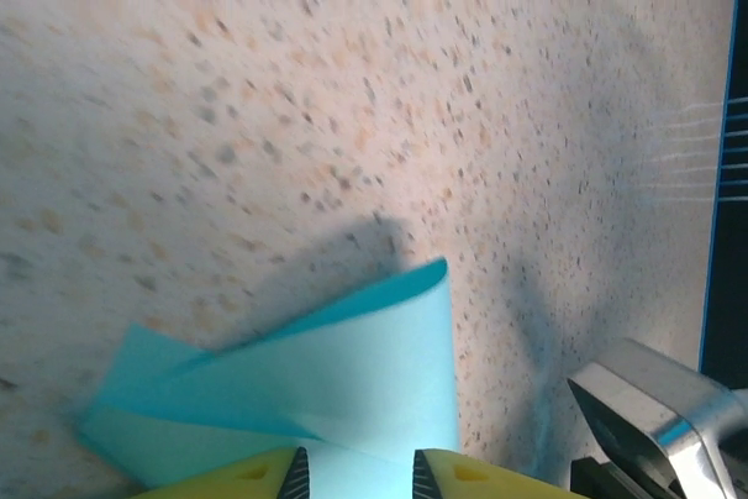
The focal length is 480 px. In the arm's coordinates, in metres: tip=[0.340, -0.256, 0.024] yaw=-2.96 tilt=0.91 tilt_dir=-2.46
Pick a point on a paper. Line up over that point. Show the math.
Paper: at (351, 383)
Spot straight below the gripper: (319, 456)
Offset right in the picture ≈ 0.007 m
Offset up in the picture ≈ 0.014 m
Picture right, in the arm's axes = (cos(yaw), sin(yaw)) = (cos(-2.96), sin(-2.96)) = (-0.984, -0.181)
Picture up, in the arm's axes = (-sin(yaw), cos(yaw)) = (0.181, -0.984)
Move = offset right * picture right + offset up * picture up = 0.007 * (-0.984, -0.181) + 0.014 * (0.181, -0.984) = (-0.004, -0.015) m
Target = tip + move = (0.340, -0.256) + (-0.004, -0.015) = (0.336, -0.271) m
Distance to move = sqrt((-0.004)^2 + (-0.015)^2) = 0.016 m
Lined up before the move (within 0.02 m)? 0.016 < 0.02, so yes
